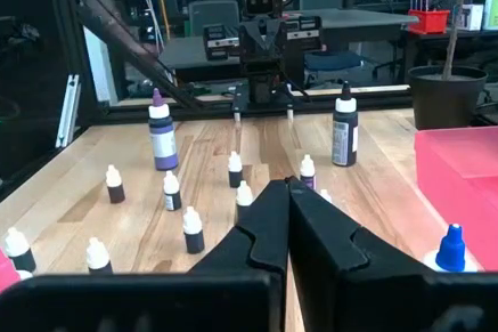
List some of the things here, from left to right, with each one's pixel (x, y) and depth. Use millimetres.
1. bottle with purple cap: [161, 127]; 533 mm
2. bottle with black cap: [344, 139]; 516 mm
3. red plastic basket: [435, 21]; 2409 mm

